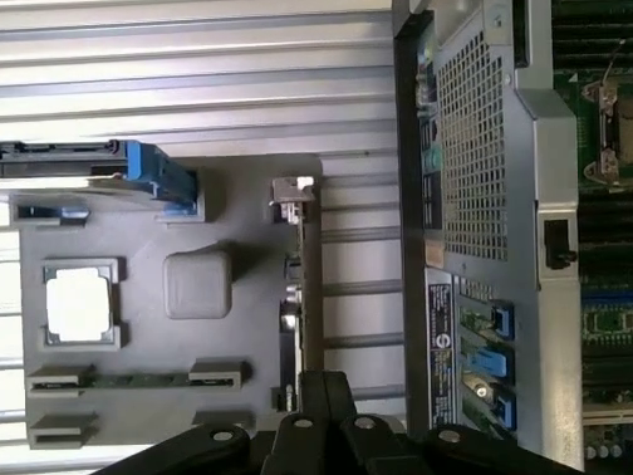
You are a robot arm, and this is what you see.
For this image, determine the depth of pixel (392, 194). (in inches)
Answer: 14.5 in
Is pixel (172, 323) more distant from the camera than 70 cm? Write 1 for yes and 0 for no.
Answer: 0
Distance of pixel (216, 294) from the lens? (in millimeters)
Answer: 215 mm
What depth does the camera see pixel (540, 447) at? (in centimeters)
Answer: 20.3 cm
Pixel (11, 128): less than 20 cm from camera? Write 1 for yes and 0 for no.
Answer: 0
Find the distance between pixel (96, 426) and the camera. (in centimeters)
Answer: 34.7 cm
